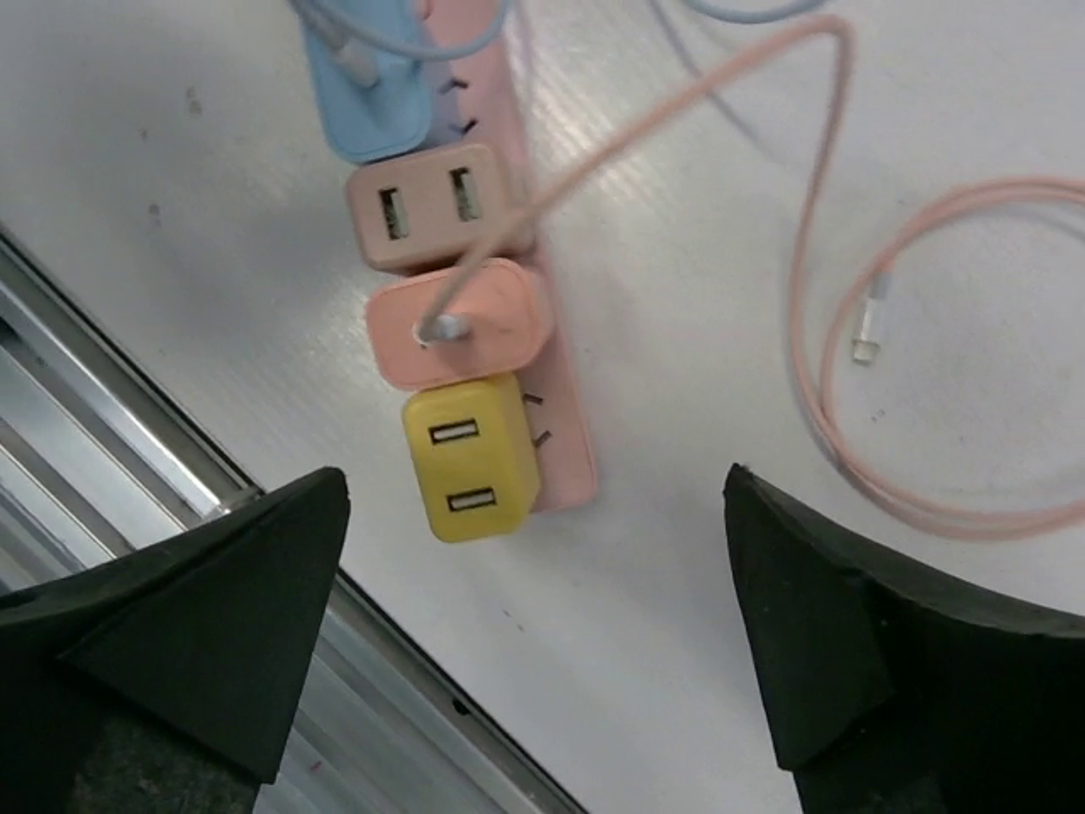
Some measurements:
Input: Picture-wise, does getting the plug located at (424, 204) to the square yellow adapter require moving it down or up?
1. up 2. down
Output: 2
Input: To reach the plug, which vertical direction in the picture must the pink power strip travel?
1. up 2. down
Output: 1
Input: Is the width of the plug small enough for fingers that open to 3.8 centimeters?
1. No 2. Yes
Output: 2
